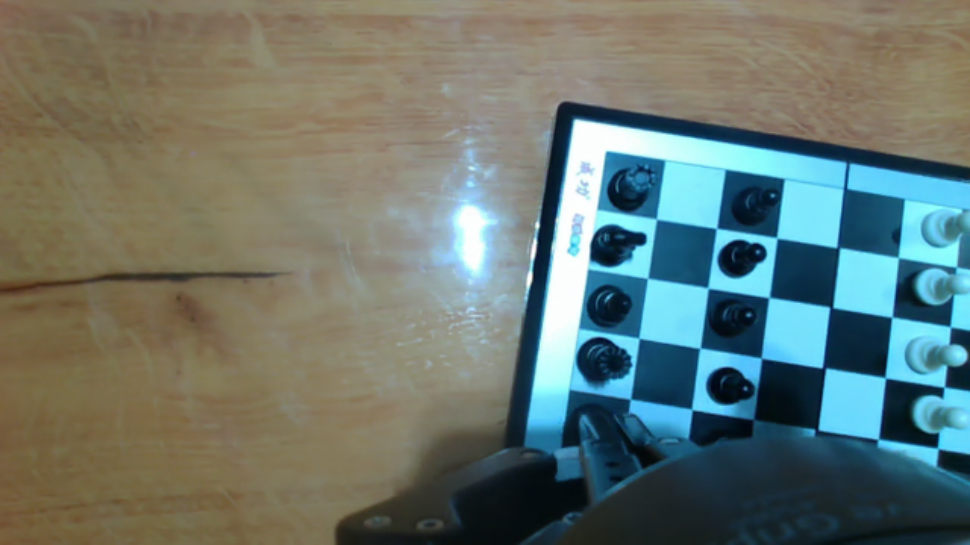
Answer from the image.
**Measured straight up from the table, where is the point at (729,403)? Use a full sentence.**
Relative to the table, the height of the point at (729,403) is 1.7 centimeters.

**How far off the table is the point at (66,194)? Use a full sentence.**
Measured up from the table, the point at (66,194) is at 0.0 centimeters.

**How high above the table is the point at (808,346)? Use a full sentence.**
Relative to the table, the height of the point at (808,346) is 1.5 centimeters.

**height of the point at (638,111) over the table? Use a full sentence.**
Measured up from the table, the point at (638,111) is at 0.0 centimeters.

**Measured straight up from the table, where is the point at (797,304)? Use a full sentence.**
Measured up from the table, the point at (797,304) is at 1.5 centimeters.

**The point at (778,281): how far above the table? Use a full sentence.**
The point at (778,281) is 1.5 centimeters above the table.

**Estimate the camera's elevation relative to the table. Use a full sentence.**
The camera is 26.5 centimeters above the table.

